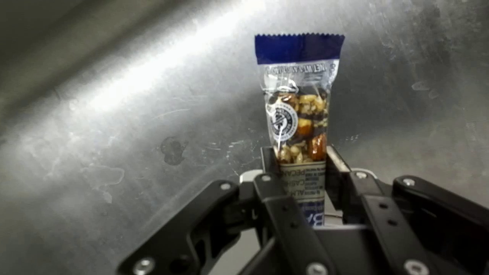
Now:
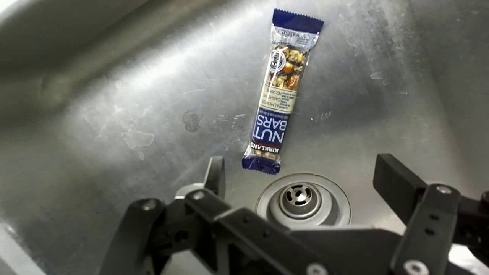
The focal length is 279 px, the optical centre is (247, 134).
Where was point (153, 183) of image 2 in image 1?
[125, 232]
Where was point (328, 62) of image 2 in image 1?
[354, 68]
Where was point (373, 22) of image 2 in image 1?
[417, 12]
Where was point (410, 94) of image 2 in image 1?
[467, 110]
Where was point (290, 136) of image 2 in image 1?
hidden
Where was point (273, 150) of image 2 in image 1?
hidden
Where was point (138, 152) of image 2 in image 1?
[104, 192]
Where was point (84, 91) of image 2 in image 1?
[26, 116]
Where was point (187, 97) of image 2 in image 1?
[166, 120]
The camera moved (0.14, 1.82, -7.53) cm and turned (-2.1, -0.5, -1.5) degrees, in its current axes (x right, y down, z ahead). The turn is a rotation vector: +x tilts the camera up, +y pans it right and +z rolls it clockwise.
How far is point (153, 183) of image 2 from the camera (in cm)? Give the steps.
Same point in image 1: (125, 232)
Lens distortion: small
With the camera's turn undone = (125, 232) rotated by (2.1, 0.5, 1.5) degrees = (127, 217)
Disparity in y = 217 − 183 = 34 px
Pixels from centre = 217 − 134 = 83 px
Depth = (focal length × move down − pixels from centre × move ahead) / disparity = (279 × 1.82 − 83 × (-7.53)) / 34 = (507.78 − (-624.99)) / 34 = 1132.77 / 34 = 33.3 cm
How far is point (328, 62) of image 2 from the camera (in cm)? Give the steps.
Same point in image 1: (354, 68)
Lens distortion: small
With the camera's turn undone = (354, 68) rotated by (2.1, 0.5, 1.5) degrees = (360, 60)
Disparity in x = 360 − 328 = 32 px
Pixels from centre = 360 − 247 = 113 px
Depth = (focal length × move right − pixels from centre × move ahead) / disparity = (279 × 0.14 − 113 × (-7.53)) / 32 = (39.06 − (-850.89)) / 32 = 889.95 / 32 = 27.8 cm
